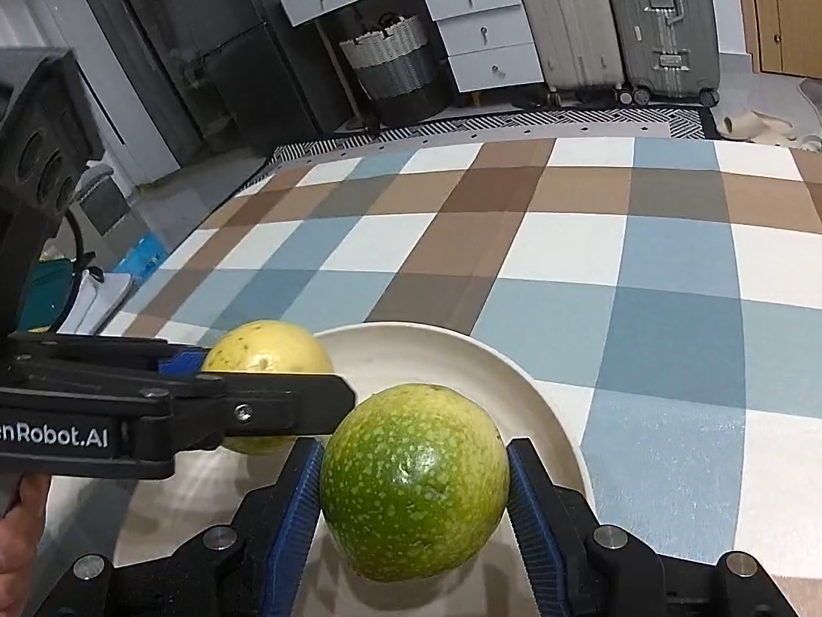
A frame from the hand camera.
The green speckled fruit is approximately 4.6 cm in width.
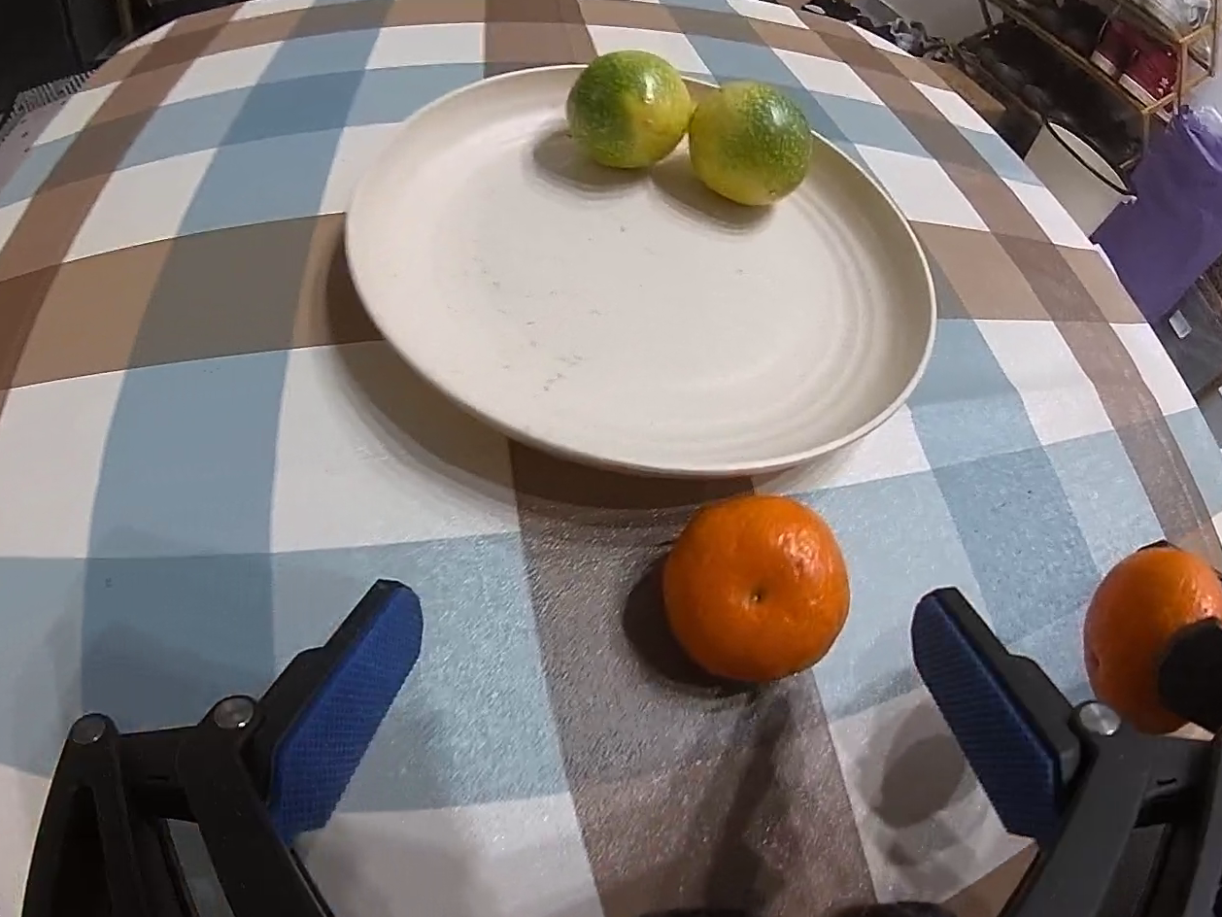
The loose orange is approximately 4.1 cm in width.
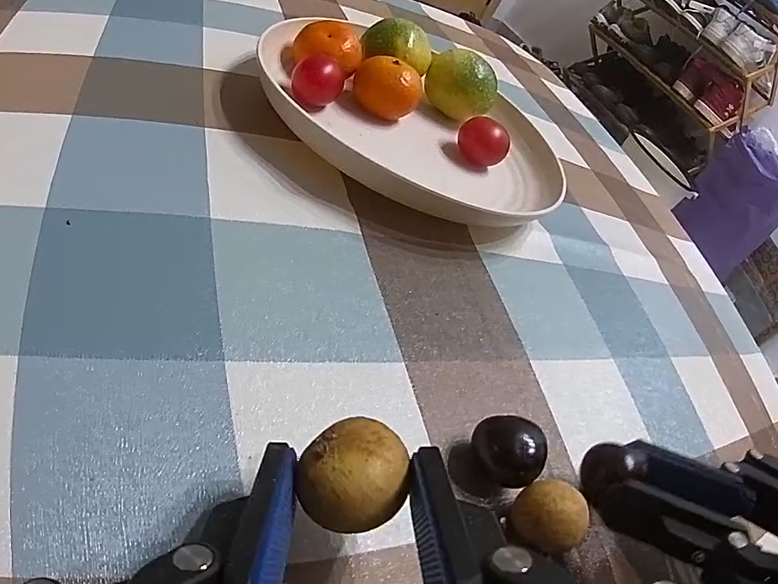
The large brown fruit is approximately 2.9 cm in width.
